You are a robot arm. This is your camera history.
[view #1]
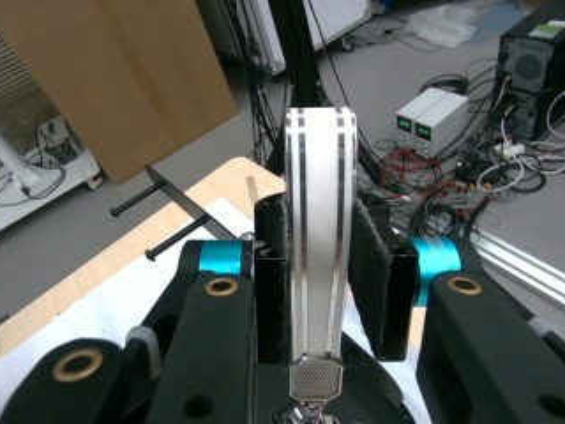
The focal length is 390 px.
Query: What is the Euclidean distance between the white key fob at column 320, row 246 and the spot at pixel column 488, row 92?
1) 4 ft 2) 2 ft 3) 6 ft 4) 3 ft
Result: 3
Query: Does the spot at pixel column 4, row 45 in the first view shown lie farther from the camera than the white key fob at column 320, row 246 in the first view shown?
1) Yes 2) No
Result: 1
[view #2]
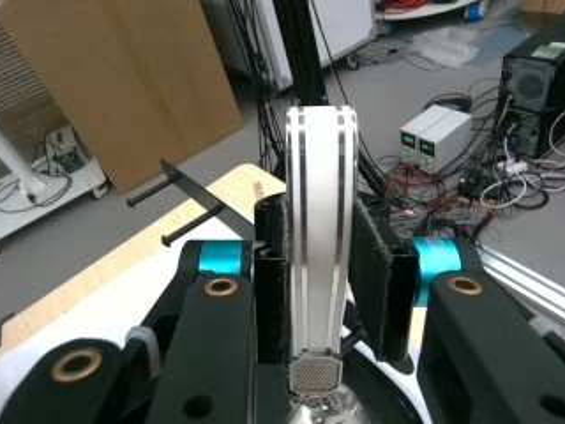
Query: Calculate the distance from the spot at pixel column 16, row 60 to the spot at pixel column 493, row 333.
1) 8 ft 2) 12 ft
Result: 1
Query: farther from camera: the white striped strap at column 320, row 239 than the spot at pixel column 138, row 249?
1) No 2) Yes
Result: 1
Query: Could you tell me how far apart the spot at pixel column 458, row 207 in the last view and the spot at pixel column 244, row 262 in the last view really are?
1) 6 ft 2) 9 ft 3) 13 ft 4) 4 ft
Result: 4
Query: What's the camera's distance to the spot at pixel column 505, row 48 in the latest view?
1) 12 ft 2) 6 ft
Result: 2
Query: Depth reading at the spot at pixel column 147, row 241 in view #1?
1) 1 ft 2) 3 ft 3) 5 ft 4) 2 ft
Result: 4
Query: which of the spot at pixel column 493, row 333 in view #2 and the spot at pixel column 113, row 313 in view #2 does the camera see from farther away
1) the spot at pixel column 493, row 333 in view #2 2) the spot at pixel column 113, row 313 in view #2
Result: 2
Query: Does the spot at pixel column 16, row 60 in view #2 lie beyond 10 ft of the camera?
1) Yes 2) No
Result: 2
